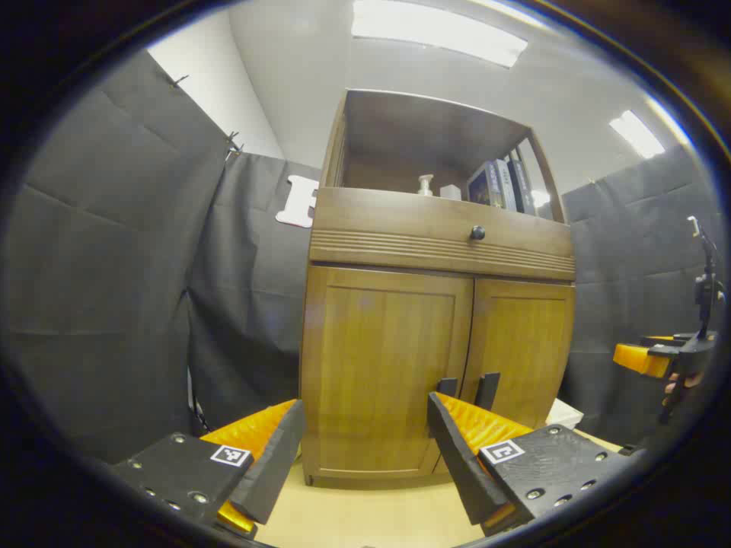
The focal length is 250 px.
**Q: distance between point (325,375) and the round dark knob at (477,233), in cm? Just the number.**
24.4

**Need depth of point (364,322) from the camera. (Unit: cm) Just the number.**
24.2

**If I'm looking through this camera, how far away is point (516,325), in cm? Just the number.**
25.0

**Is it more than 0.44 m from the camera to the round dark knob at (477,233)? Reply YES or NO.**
NO

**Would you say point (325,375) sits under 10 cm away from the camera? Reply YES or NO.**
NO

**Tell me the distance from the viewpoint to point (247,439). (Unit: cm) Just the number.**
7.3

